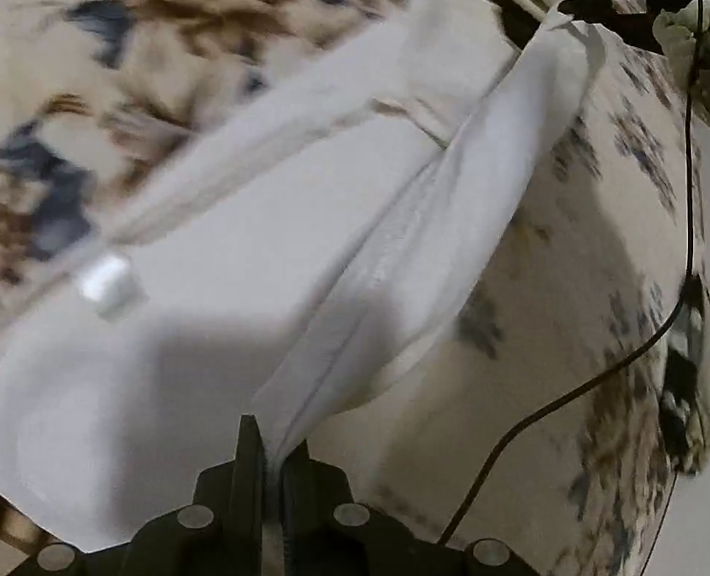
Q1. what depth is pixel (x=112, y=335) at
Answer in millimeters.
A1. 195 millimetres.

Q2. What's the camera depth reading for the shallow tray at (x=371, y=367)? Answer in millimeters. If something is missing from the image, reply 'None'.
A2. None

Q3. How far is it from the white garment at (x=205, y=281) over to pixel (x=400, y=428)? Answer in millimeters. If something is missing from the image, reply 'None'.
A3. 155 millimetres.

